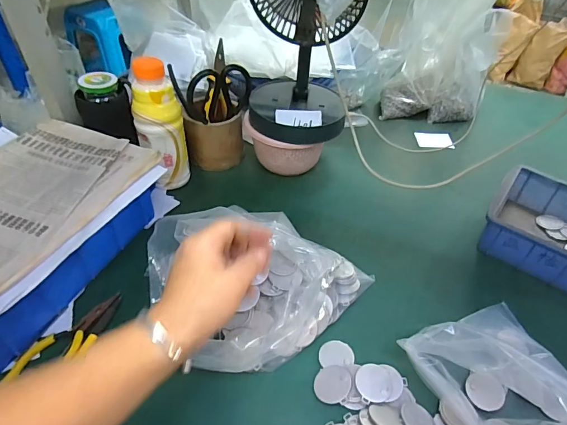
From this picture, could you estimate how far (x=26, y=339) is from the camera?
443 millimetres

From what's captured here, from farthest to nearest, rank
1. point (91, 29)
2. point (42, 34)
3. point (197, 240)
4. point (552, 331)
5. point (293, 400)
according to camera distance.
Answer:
1. point (91, 29)
2. point (42, 34)
3. point (552, 331)
4. point (293, 400)
5. point (197, 240)

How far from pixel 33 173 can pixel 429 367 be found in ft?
1.750

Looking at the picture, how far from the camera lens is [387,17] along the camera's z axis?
76.8 cm

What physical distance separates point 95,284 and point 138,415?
0.600 ft

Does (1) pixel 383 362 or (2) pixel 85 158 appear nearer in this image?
(1) pixel 383 362

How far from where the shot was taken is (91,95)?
565 mm

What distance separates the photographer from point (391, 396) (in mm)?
401

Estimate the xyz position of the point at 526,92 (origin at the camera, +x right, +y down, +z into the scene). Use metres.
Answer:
(0.645, -0.316, 0.988)

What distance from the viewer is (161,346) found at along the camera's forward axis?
28.0 cm

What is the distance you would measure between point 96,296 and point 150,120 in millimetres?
250

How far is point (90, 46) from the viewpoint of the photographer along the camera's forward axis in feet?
8.219

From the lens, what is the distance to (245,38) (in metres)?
0.769

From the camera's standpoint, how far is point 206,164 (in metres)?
0.685

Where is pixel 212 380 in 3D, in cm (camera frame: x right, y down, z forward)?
(-7.6, 18.4, 42.3)

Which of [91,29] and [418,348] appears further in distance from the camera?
[91,29]

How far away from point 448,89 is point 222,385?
2.593 feet

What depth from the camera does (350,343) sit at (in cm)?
45.5

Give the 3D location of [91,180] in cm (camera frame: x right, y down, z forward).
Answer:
(-23.6, -3.8, 50.3)

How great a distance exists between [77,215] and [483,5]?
84.0cm

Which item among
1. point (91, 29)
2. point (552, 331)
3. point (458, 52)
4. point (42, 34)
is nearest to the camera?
point (552, 331)

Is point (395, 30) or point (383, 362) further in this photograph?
point (395, 30)

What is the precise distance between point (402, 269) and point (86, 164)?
1.474 ft
